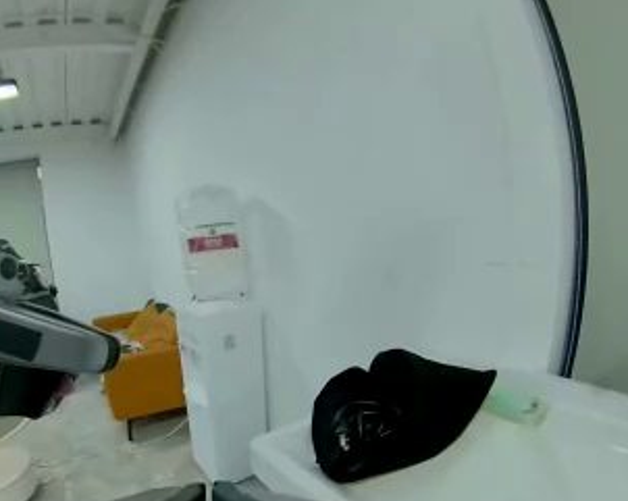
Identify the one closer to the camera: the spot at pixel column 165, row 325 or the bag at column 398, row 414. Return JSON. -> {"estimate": "bag at column 398, row 414"}
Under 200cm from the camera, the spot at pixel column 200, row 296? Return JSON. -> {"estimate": true}
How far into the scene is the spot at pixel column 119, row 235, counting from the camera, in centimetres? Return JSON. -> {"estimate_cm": 314}
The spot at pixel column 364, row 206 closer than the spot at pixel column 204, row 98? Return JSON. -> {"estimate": true}
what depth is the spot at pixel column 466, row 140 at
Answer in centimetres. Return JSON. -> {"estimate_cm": 67}
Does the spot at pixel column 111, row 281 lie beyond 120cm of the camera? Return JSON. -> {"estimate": true}
